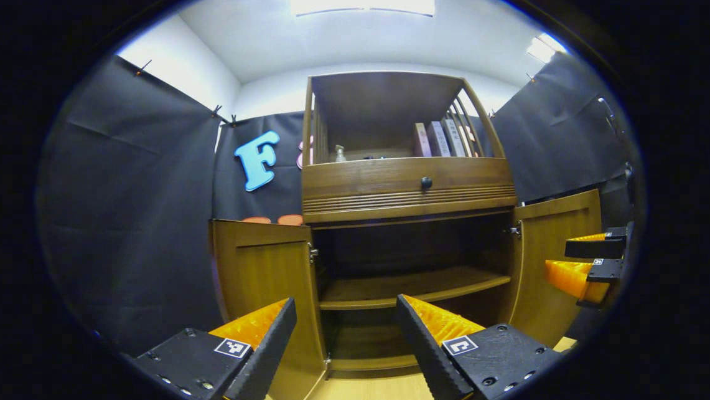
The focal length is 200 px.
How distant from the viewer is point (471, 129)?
0.580m

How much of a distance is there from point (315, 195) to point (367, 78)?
520mm

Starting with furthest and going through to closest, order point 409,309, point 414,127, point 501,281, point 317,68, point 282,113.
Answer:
point 317,68
point 282,113
point 414,127
point 501,281
point 409,309

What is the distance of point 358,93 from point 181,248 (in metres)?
0.959

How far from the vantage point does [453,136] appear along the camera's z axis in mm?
662

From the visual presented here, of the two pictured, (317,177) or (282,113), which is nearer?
(317,177)

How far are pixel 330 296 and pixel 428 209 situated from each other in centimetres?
32.2

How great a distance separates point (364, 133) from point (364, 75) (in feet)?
1.077

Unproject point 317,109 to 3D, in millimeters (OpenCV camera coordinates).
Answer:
(-132, -371, 645)

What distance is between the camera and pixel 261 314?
0.321 ft

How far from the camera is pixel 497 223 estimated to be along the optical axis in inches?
18.12

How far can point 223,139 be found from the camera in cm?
85.5

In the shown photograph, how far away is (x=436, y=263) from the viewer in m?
0.658

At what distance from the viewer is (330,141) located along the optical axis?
0.853 metres

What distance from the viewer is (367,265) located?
667 millimetres

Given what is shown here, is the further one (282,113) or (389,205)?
(282,113)

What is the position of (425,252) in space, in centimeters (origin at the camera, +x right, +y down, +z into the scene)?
(26.0, 21.4, 67.0)

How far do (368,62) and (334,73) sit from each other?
52.47 inches

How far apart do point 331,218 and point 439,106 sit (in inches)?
28.04

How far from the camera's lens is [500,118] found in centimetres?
96.6

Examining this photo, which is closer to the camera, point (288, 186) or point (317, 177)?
point (317, 177)

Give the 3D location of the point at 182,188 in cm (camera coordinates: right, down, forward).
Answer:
(-71.0, -6.9, 59.0)

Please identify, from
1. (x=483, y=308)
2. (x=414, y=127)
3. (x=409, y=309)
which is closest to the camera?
(x=409, y=309)
